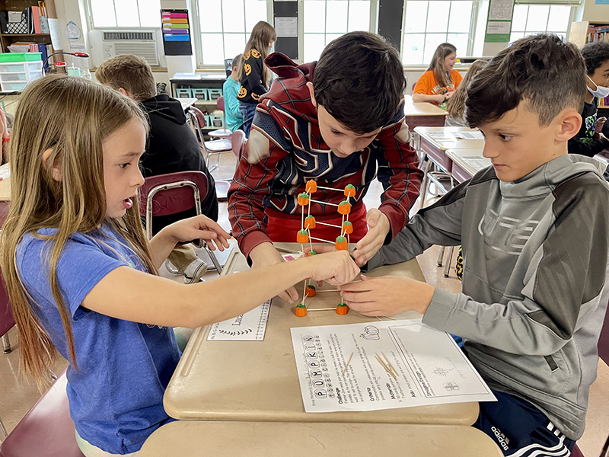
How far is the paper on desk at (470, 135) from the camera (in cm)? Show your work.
Opposite edges: (454, 134), (482, 134)
Physical span ≈ 20.5 cm
Span in pixels = 482 - 454 = 28 px
Focal length ≈ 450 px
Distance from the camera = focal length × physical span / span in pixels = 450 × 20.5 / 28 = 329.5 cm
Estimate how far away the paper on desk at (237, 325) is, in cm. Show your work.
Opposite edges: (206, 338), (269, 312)
Physical span ≈ 14.4 cm
Span in pixels = √((269 - 206)² + (338 - 312)²) = 68 px
Distance from the camera = focal length × physical span / span in pixels = 450 × 14.4 / 68 = 95.3 cm
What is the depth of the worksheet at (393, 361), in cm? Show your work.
Opposite edges: (298, 377), (472, 364)
Physical span ≈ 32.2 cm
Span in pixels = √((472 - 298)² + (377 - 364)²) = 174 px
Distance from the camera = focal length × physical span / span in pixels = 450 × 32.2 / 174 = 83.3 cm
